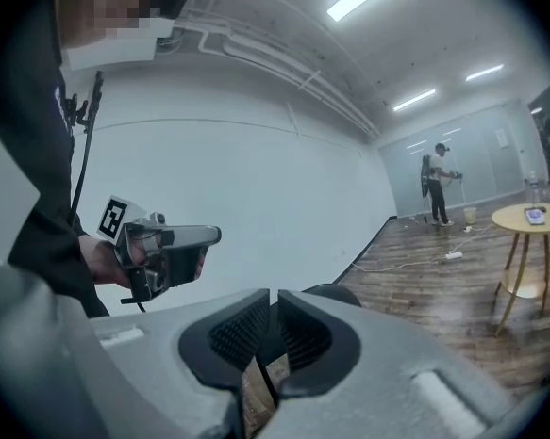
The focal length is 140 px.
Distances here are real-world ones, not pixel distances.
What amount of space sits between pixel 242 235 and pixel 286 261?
1.632ft

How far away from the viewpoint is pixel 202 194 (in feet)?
3.21

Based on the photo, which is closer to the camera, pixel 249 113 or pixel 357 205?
pixel 249 113

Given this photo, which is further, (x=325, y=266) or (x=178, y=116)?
(x=325, y=266)

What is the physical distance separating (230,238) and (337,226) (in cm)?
146.3

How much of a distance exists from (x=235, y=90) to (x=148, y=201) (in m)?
1.47

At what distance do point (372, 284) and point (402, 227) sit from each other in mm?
2397

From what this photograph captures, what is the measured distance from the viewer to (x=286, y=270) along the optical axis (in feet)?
4.28

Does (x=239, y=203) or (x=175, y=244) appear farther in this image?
(x=239, y=203)

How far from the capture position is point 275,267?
124.2 centimetres

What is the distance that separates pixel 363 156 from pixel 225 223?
12.235 feet

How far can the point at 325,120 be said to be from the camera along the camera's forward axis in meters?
2.29

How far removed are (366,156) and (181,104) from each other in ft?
13.50

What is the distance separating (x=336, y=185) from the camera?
6.689 feet

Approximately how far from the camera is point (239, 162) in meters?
1.18

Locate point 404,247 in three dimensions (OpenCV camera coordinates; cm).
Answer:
(215.8, 47.1, 188.0)

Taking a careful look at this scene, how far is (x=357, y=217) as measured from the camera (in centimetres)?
230.3

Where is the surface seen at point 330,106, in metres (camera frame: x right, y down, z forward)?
(0.946, -1.909, 1.945)

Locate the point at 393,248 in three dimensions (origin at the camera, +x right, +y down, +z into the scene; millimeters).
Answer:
(2056, 504, 2027)

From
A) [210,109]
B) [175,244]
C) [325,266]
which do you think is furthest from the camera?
[325,266]

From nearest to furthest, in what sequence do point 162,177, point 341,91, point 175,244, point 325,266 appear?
point 175,244 < point 162,177 < point 325,266 < point 341,91

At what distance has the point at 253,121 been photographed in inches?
52.30

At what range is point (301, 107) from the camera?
1.90 metres
